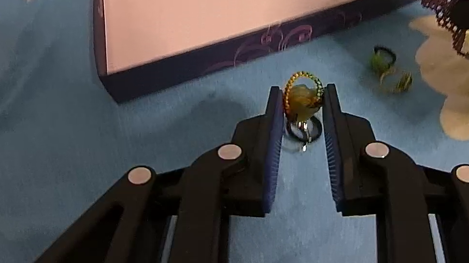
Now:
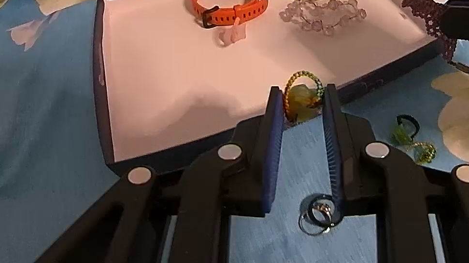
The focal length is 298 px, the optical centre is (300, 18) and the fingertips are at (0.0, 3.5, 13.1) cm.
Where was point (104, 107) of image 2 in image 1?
[101, 33]
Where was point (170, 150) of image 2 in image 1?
[159, 61]
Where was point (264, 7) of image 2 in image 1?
out of view
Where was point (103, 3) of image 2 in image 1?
out of view
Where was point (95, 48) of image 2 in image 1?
out of view
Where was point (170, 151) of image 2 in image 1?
[159, 61]
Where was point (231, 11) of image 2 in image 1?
out of view
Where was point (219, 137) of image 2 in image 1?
[205, 52]
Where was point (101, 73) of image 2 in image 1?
[100, 7]
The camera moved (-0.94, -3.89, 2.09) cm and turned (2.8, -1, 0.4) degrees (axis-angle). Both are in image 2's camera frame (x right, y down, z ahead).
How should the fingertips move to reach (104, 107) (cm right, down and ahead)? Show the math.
In image 1: (101, 33)
Lens distortion: too large to triangulate
Depth ≈ 16.0 cm
Right of the camera ≈ -13.0 cm
Down from the camera ≈ 5.9 cm
From the fingertips = (right, down, depth) - fingertips = (-13.0, 5.9, 16.0) - (0.0, 3.5, 13.1) = (-13.0, 2.4, 2.9) cm
Between the fingers? no
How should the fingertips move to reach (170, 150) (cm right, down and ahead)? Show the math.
In image 1: (159, 61)
Lens distortion: too large to triangulate
Depth ≈ 14.2 cm
Right of the camera ≈ -7.2 cm
Down from the camera ≈ 7.3 cm
From the fingertips = (right, down, depth) - fingertips = (-7.2, 7.3, 14.2) - (0.0, 3.5, 13.1) = (-7.2, 3.8, 1.1) cm
Between the fingers? no
